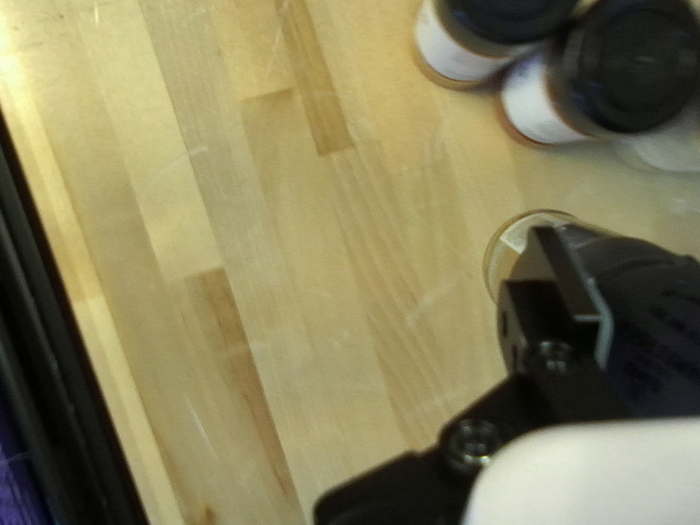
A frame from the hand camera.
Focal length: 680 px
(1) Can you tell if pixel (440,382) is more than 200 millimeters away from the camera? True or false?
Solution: True.
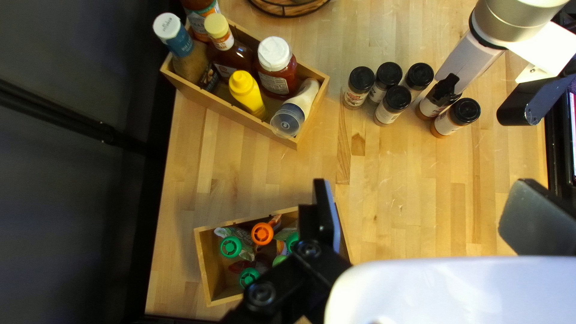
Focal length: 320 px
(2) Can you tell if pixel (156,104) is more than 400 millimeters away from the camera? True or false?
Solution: True.
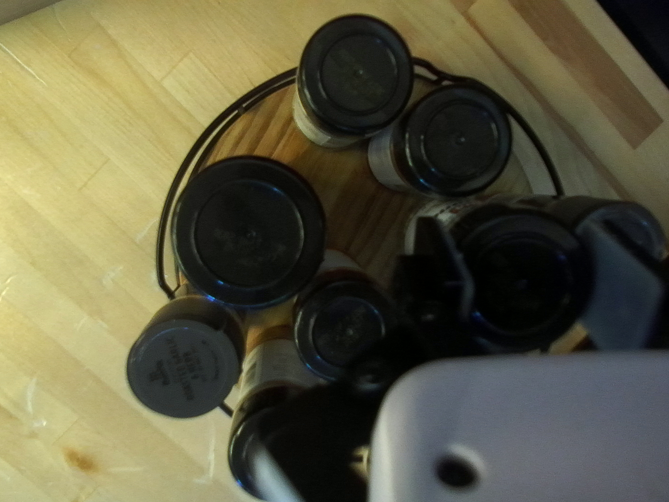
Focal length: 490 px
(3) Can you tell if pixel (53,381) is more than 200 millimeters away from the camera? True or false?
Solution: True.
